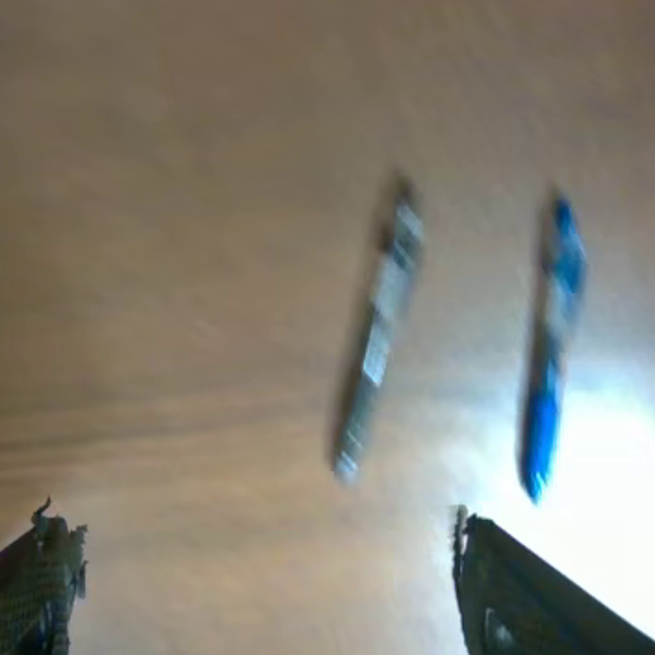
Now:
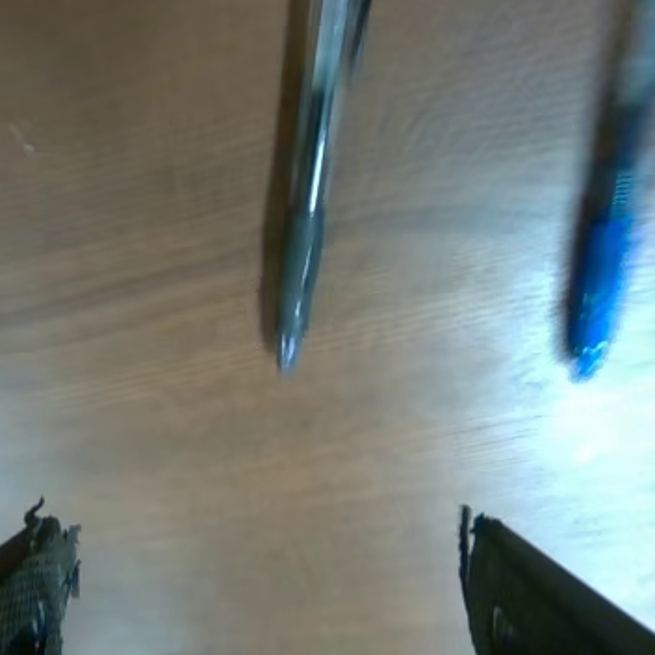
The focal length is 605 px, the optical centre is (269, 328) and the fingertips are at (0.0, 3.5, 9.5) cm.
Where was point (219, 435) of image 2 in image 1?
[287, 525]
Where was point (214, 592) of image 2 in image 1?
out of view
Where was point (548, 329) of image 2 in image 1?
[511, 465]
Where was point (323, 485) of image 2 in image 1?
[355, 571]
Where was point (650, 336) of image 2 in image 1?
[579, 474]
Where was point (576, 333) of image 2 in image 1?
[529, 468]
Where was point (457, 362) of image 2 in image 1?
[452, 485]
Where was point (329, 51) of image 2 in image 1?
[388, 293]
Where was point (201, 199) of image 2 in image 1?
[302, 370]
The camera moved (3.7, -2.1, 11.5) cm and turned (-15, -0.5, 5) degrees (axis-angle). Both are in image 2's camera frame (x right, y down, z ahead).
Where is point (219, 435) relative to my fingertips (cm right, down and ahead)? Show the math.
Match in image 1: (287, 525)
Lens distortion: small
Without the rotation = (287, 525) rotated by (15, 0.5, -5) degrees = (301, 358)
Shift in x = 301 - 219 = 82 px
Pixels from centre = 301 - 269 = 32 px
Depth = (focal length * move right - pixels from centre * move ahead) / shift = (605 * 3.7 - 32 * 11.5) / 82 = (2238.5 - 368) / 82 = 1870.5 / 82 = 22.8 cm
Right of the camera = (x - centre x) * depth / focal length = (219 - 269) * 22.8 / 605 = -1.9 cm
Down from the camera = (y - centre y) * depth / focal length = (435 - 328) * 22.8 / 605 = 4.0 cm
From the fingertips = (right, down, depth) - fingertips = (-1.9, 4.0, 22.8) - (0.0, 3.5, 9.5) = (-1.9, 0.5, 13.3) cm
Between the fingers? no
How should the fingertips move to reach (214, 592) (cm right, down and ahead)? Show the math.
Match in image 1: out of view, so can't triangulate
Depth by eye ≈ 26.6 cm
Right of the camera = (x - centre x) * depth / focal length = (214 - 269) * 26.6 / 605 = -2.4 cm
Down from the camera = (y - centre y) * depth / focal length = (592 - 328) * 26.6 / 605 = 11.6 cm
From the fingertips = (right, down, depth) - fingertips = (-2.4, 11.6, 26.6) - (0.0, 3.5, 9.5) = (-2.4, 8.1, 17.1) cm
Between the fingers? no
